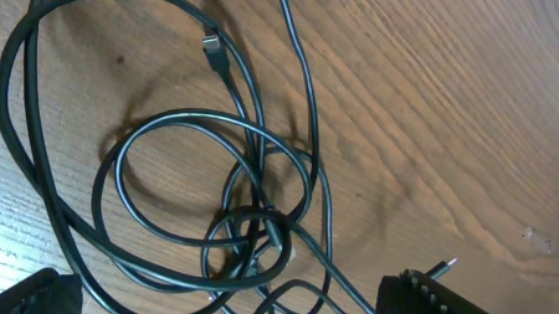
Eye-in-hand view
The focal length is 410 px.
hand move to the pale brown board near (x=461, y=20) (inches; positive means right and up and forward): [+6.8, +1.1, +9.6]
